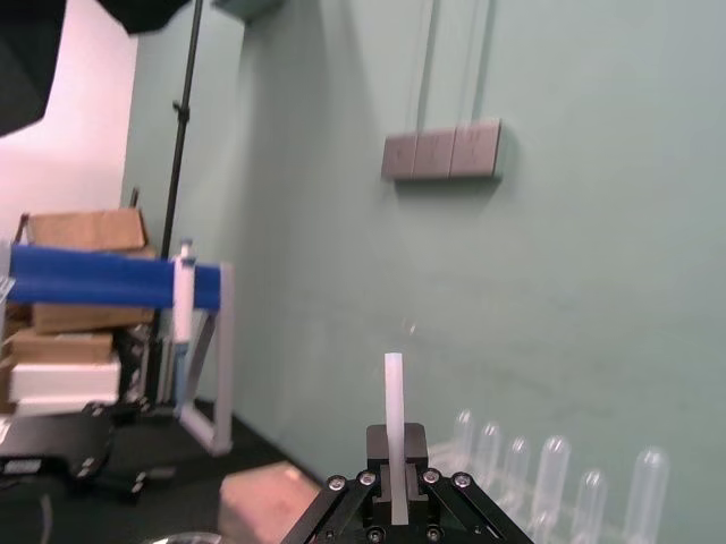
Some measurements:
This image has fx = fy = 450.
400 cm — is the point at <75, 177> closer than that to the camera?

yes

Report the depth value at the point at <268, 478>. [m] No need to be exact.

It's 0.50 m away.

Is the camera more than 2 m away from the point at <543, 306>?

no

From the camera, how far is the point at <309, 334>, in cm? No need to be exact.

About 112 cm from the camera.

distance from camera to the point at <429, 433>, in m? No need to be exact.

Looks like 0.83 m.

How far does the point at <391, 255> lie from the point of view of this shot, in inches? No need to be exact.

37 in from the camera.

